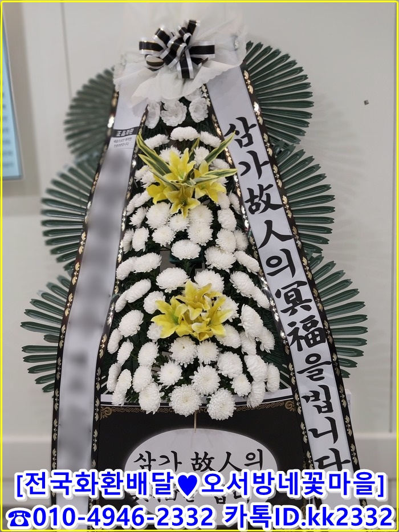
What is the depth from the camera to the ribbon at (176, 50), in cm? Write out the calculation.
Edge pixels: (139, 50), (215, 50)
Physical size parallel to the image plane ≈ 22.5 cm
Size in the image = 215 - 139 = 76 px
Focal length ≈ 400 px
Distance from the camera = focal length * physical size / size in the image = 400 * 22.5 / 76 = 118.4 cm
